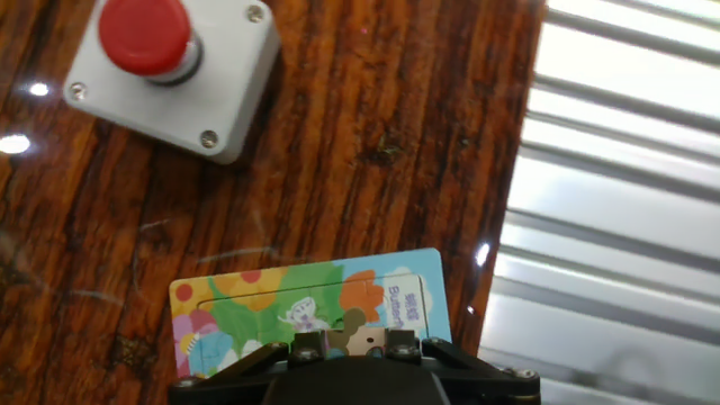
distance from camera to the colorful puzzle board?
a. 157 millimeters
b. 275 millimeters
b.
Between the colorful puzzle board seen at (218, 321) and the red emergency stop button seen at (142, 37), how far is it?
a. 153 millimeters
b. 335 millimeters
a.
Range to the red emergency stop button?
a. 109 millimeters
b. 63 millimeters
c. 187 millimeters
c.
